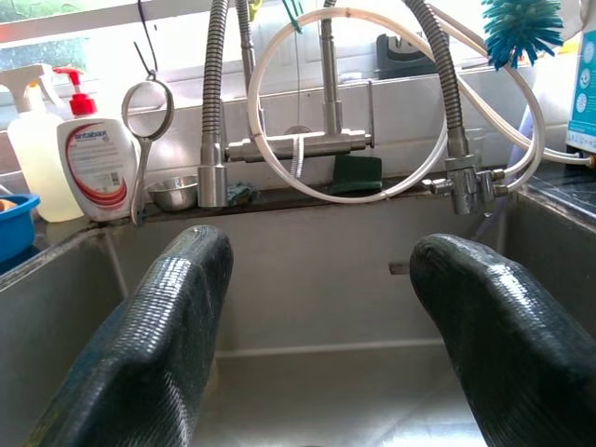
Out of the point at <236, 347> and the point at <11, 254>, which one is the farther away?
The point at <236, 347>
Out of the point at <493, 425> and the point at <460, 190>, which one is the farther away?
The point at <460, 190>
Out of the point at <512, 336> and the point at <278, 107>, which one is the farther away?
The point at <278, 107>
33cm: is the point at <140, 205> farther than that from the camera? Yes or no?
Yes
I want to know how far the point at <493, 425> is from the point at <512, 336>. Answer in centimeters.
1.9cm
